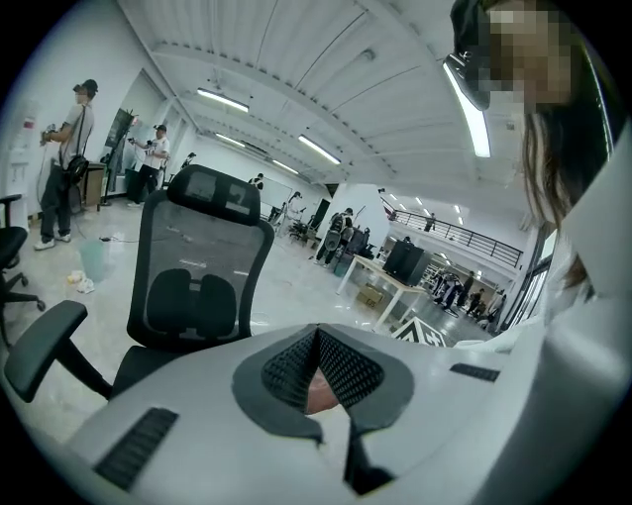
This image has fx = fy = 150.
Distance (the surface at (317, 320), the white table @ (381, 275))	100 centimeters.
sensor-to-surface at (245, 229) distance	57 centimeters.
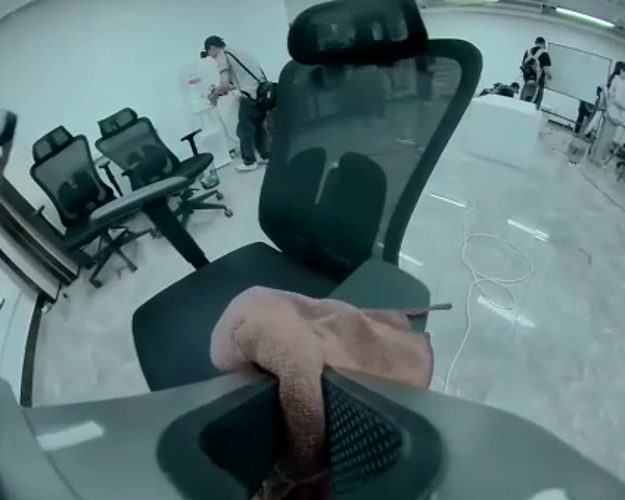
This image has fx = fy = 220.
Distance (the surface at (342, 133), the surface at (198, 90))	294 centimeters.
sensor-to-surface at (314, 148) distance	53 centimeters.
